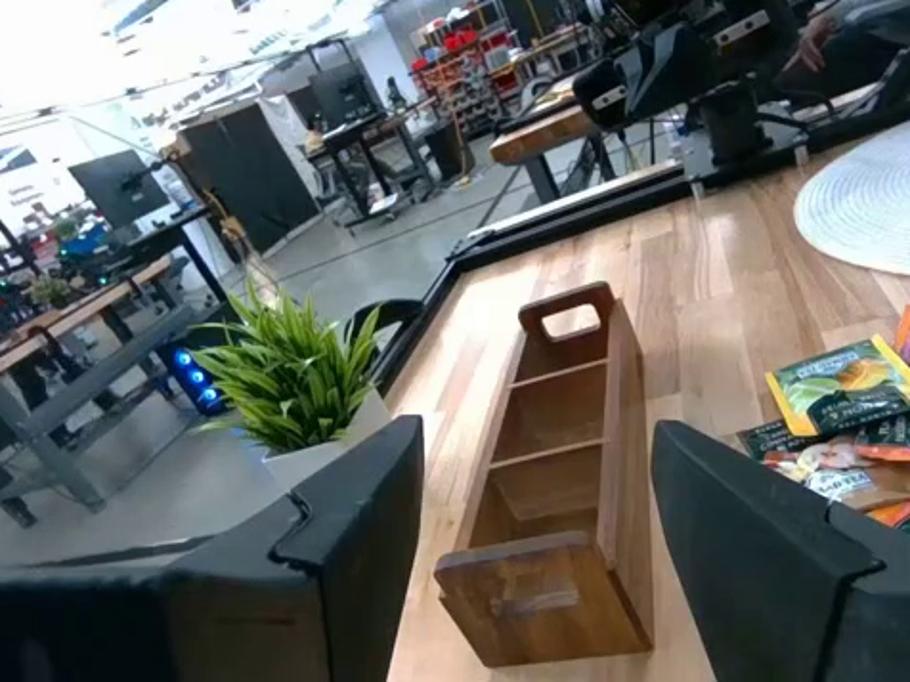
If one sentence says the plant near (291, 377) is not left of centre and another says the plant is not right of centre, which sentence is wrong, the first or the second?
The first

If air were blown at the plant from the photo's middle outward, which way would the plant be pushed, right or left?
Left

